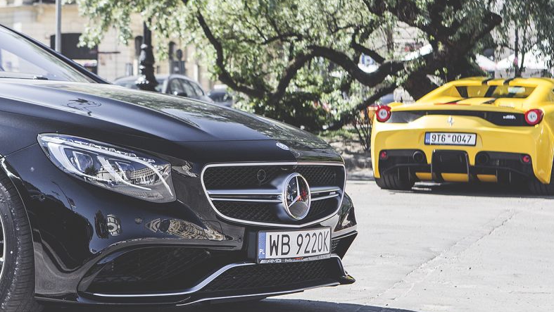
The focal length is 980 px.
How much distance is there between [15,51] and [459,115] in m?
6.15

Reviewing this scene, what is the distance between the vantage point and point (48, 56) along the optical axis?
5.54m

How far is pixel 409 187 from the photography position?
451 inches

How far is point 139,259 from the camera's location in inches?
151

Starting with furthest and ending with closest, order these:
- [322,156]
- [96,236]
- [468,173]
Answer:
1. [468,173]
2. [322,156]
3. [96,236]

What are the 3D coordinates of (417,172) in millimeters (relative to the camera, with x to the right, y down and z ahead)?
(1562, 187, 10982)

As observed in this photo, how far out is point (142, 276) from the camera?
3848 millimetres

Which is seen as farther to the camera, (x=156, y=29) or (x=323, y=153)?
(x=156, y=29)

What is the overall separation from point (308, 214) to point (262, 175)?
31 centimetres

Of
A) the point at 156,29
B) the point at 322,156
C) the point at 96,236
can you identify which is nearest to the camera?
the point at 96,236

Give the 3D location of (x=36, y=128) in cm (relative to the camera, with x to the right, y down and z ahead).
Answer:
(-98, -11, 392)

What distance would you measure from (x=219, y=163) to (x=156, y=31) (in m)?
13.1

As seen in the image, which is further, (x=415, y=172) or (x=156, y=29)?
(x=156, y=29)

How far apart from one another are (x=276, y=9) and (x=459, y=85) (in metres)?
4.34

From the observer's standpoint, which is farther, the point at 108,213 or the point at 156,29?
the point at 156,29

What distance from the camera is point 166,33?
16412 millimetres

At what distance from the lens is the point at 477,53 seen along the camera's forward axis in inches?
601

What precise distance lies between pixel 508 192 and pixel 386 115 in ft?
5.62

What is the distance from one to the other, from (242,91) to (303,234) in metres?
13.6

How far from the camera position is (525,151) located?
33.6 feet

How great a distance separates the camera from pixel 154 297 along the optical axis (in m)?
3.84

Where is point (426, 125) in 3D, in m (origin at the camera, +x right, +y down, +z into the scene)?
(1.60, -0.33, 10.59)

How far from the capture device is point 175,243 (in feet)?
12.5
